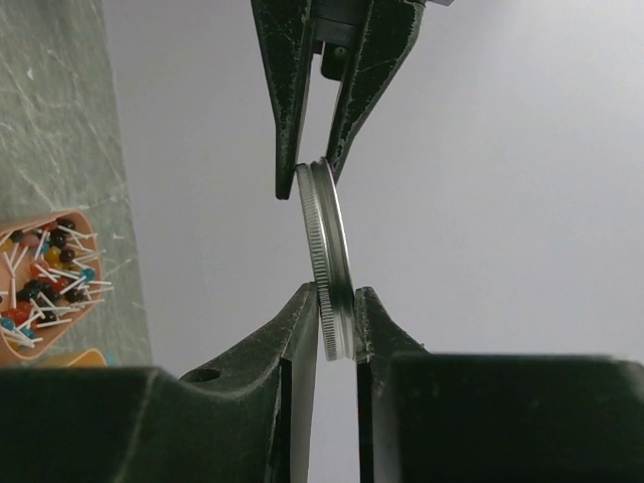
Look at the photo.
What's the camera's distance to point 593,197? Answer: approx. 32.0 inches
What is the true 3D distance from point 326,199 to point 565,111? Answer: approx. 32.9 inches
Ranking point 614,339 and point 391,339 by distance from the camera, which comes out farther? Answer: point 614,339
What's the distance to point 274,88 from the camera position? Answer: approx. 6.4 inches
Work out how far point 565,111 is from the camera's viewpoint. Answer: approx. 31.6 inches
how far away is point 50,354 from the camera in this shot Answer: approx. 18.2 inches
Point 614,339 from point 391,339, distance? Answer: approx. 37.2 inches
I'd like to know the distance between point 593,197 and point 50,354. Answer: approx. 35.4 inches
